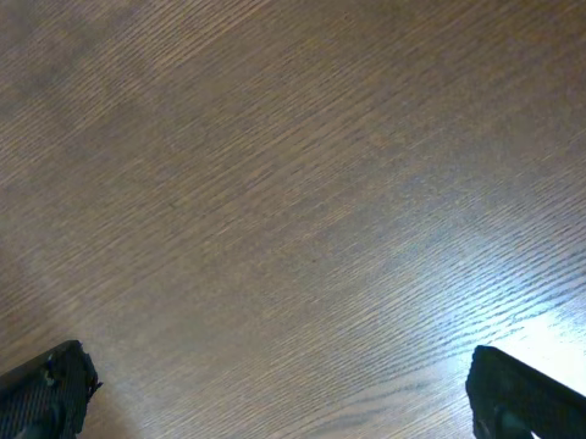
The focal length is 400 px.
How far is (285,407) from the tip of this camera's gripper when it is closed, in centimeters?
21.6

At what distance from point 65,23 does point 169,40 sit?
7.1 cm

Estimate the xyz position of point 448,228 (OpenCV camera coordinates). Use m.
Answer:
(0.103, 0.006, 0.267)

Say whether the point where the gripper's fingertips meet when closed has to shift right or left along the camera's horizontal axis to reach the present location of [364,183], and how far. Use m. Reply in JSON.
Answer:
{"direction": "right", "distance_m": 0.051}

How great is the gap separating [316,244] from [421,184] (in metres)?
0.080

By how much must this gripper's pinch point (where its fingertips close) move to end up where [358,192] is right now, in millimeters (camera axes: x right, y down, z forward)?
(47, -53, 171)

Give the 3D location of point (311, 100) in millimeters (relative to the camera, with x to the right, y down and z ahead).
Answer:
(12, -78, 259)

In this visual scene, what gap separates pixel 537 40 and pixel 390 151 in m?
0.113

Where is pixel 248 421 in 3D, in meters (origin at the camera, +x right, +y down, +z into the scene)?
(-0.033, 0.147, 0.287)

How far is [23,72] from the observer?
0.259m

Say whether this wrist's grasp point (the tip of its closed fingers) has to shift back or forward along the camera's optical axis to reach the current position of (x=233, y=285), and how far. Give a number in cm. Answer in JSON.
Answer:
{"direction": "forward", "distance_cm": 18.0}

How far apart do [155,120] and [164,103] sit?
1.3 centimetres

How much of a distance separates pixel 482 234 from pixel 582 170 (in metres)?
0.075

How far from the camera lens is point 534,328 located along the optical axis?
27.4cm

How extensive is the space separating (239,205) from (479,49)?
7.20 inches

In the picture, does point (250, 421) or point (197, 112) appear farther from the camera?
point (250, 421)

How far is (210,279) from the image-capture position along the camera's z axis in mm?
275

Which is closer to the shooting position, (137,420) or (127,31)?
(127,31)

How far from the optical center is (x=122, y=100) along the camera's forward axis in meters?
0.260

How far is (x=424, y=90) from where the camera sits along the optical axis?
0.257m

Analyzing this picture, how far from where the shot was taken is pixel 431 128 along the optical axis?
26.0 centimetres

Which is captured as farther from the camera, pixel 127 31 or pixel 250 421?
pixel 250 421

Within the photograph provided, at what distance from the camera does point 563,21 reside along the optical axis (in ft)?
0.820

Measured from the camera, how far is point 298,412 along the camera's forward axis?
0.286 meters

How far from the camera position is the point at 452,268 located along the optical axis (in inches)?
10.66
